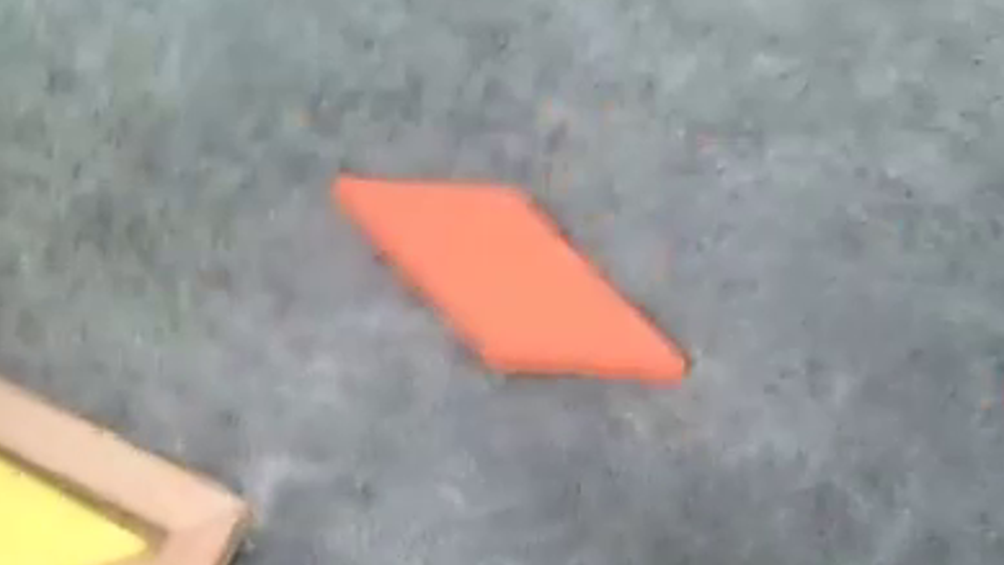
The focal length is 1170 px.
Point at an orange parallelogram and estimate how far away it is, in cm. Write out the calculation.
Pixel: (509, 277)
Opposite edges: (456, 332), (559, 227)
Span in the image = √((559 − 456)² + (332 − 227)²) = 147 px
Real span ≈ 3.0 cm
Depth = focal length × real span / span in the image = 1170 × 3.0 / 147 = 23.9 cm
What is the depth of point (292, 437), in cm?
21.8
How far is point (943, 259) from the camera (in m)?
0.229
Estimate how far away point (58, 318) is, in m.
0.227
